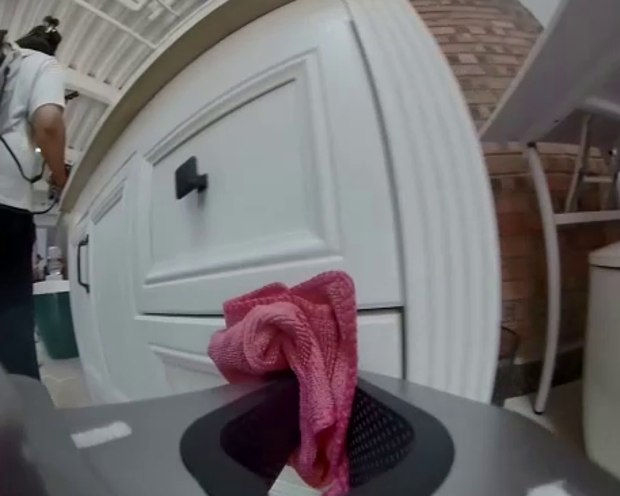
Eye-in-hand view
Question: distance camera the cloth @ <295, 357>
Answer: 8 centimeters.

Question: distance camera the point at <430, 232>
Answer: 10 centimeters.

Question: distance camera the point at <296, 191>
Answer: 13 centimeters.

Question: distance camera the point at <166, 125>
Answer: 20 centimeters.

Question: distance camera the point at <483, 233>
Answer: 9 centimeters.

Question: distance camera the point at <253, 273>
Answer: 14 centimeters.

